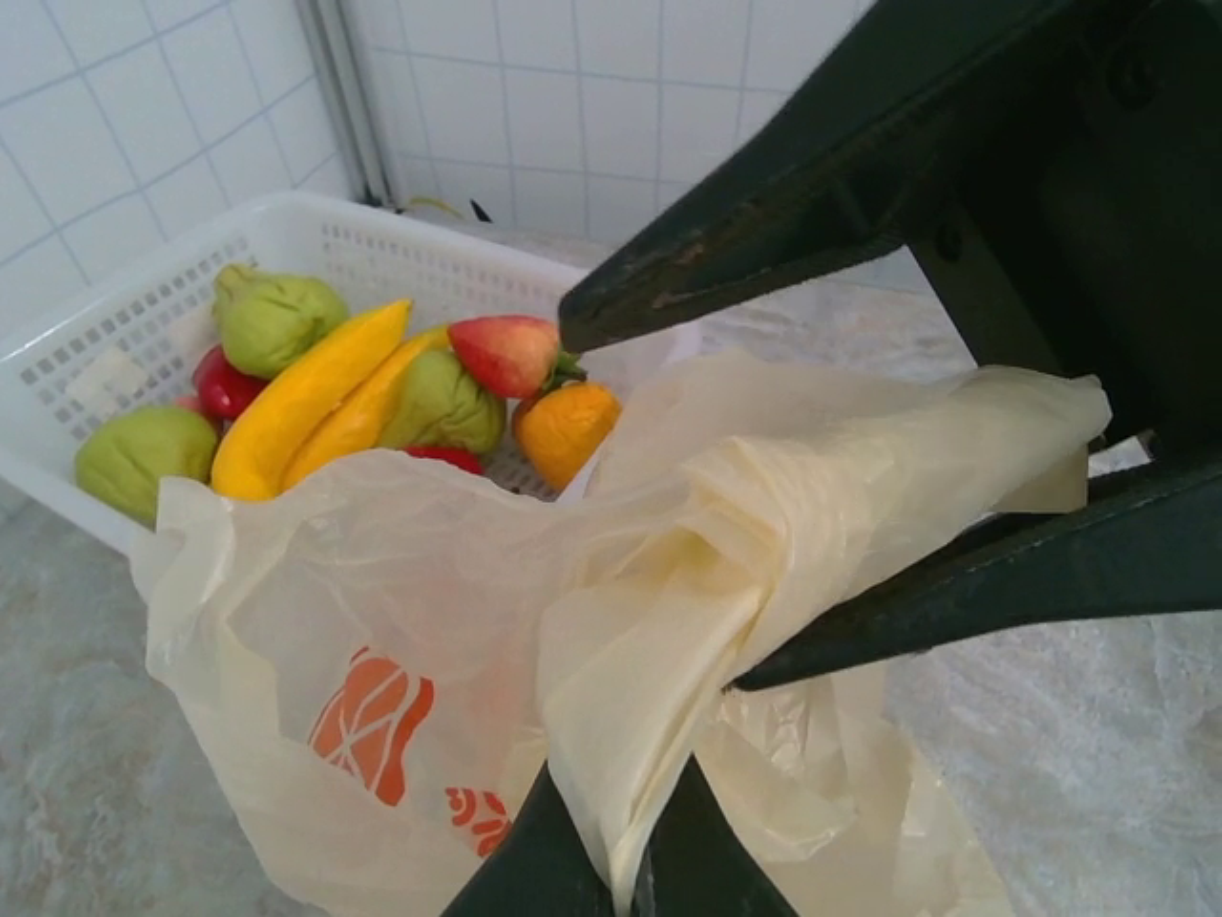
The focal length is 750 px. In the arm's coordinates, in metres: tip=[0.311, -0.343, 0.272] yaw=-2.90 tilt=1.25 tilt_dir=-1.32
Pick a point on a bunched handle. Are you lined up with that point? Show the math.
Bunched handle: pixel (631, 650)
Going straight down, the gripper lands at: (619, 719)
Gap right in the image ≈ 0.003 m
Gap up in the image ≈ 0.002 m
Image right, in the arm's axes = (cos(yaw), sin(yaw)) = (cos(-2.90), sin(-2.90)) = (-0.971, -0.239)
Image up, in the arm's axes = (-sin(yaw), cos(yaw)) = (0.239, -0.971)
Move = gap right × image right + gap up × image up = 0.003 × (-0.971, -0.239) + 0.002 × (0.239, -0.971) = (-0.002, -0.003) m
Target = tip + move = (0.311, -0.343) + (-0.002, -0.003) = (0.309, -0.346) m
Distance to move = √((-0.002)² + (-0.003)²) = 0.004 m
Lined up (within 0.02 m)? 0.004 < 0.02, so yes
